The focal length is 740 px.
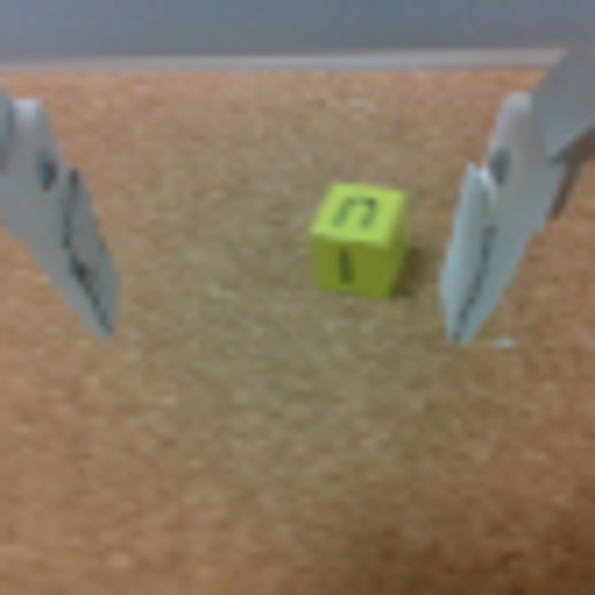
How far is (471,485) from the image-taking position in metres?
0.267

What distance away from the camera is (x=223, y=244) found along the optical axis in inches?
14.57

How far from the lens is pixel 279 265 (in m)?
0.355

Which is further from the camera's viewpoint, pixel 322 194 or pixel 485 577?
pixel 322 194

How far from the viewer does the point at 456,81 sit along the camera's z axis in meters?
0.436

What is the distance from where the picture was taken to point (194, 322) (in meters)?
0.338

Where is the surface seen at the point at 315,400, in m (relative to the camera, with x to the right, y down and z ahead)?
(0.004, 0.041, 0.301)

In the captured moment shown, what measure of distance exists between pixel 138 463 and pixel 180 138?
214 millimetres

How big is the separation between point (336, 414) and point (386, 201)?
0.310 feet

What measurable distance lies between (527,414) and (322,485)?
8.2 centimetres

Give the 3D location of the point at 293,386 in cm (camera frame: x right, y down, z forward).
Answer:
(-0.4, 3.6, 30.7)

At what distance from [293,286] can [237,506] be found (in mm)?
110

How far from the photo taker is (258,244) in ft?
1.204

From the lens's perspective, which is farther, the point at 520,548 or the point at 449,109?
the point at 449,109

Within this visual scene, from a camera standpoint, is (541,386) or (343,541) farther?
(541,386)

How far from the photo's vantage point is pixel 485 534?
0.255 metres

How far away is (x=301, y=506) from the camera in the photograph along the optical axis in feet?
0.889

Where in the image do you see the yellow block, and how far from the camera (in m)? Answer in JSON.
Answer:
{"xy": [357, 237], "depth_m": 0.308}
